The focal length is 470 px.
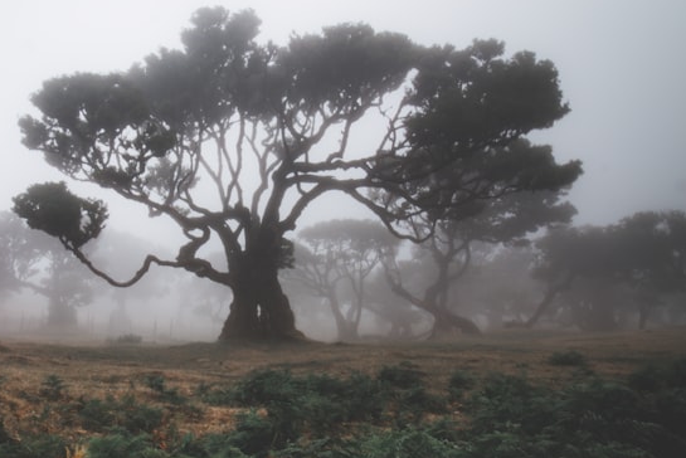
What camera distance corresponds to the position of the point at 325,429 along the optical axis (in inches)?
188

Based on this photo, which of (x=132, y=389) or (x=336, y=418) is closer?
(x=336, y=418)

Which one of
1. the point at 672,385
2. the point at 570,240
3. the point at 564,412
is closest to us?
the point at 564,412

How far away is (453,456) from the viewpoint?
3.25 m

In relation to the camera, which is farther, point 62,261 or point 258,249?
point 62,261

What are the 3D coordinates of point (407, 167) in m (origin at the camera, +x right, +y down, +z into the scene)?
(2.36, -2.49, 21.50)

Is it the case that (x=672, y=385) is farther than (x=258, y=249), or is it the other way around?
(x=258, y=249)

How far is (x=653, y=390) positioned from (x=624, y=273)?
1834 inches

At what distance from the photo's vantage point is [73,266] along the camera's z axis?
174 feet

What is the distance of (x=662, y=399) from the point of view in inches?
221

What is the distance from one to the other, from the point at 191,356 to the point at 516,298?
57.9 m

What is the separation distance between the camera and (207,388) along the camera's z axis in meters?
6.93

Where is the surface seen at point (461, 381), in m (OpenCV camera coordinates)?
(1.79, 2.52, 8.17)

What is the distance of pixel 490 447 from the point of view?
356cm

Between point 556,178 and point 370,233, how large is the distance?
27003mm

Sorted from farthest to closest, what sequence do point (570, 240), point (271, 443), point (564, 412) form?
1. point (570, 240)
2. point (564, 412)
3. point (271, 443)

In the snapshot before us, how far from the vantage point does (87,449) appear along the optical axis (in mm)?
3012

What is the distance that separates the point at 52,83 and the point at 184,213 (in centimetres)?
735

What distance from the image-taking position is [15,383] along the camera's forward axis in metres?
5.35

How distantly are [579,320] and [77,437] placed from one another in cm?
5972

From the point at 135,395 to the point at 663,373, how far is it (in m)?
8.50

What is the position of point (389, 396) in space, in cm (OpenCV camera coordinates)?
(56, 232, 664)

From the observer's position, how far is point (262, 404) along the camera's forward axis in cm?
599
